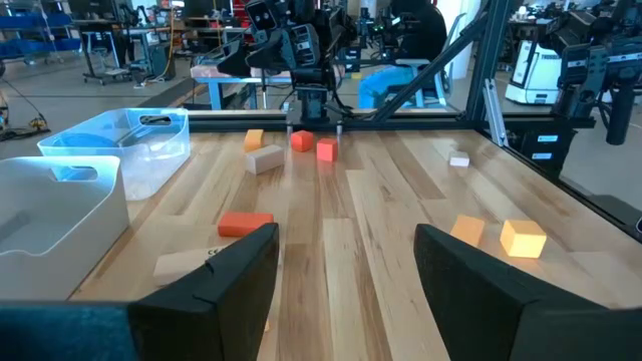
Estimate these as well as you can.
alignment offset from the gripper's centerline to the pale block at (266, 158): left by 10 cm / down by 8 cm
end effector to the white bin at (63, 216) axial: 25 cm
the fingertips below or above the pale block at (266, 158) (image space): below
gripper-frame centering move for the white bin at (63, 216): left by 32 cm / down by 11 cm
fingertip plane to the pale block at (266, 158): 40 cm
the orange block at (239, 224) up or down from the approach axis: down
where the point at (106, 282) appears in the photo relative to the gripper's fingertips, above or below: below
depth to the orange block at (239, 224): 37 cm
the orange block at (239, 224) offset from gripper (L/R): left by 11 cm
